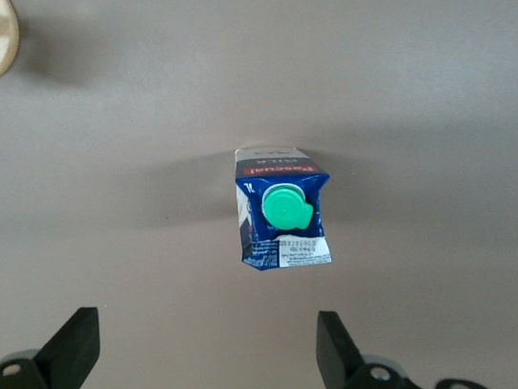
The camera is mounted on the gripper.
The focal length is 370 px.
In my own camera frame, to point at the green cap located at [288, 208] I have to go up.
Along where the gripper points, the separation between its tips and the green cap located at [288, 208] is 11.0 cm.
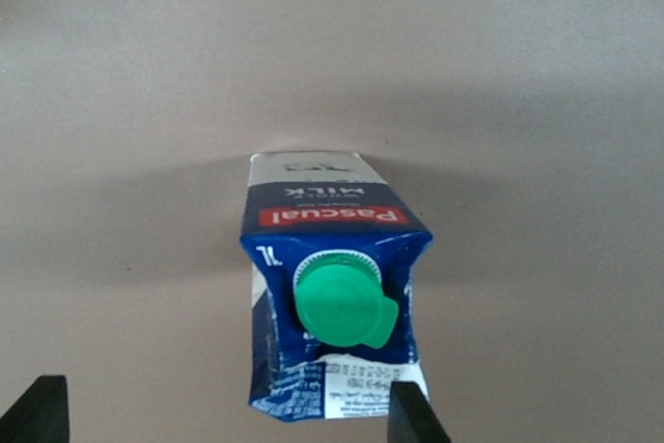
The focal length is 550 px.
In my own camera frame, to point at the dark blue carton located at [329, 269] I have to go up.
Along where the gripper points, the separation between its tips and the dark blue carton located at [329, 269] is 3.0 cm.
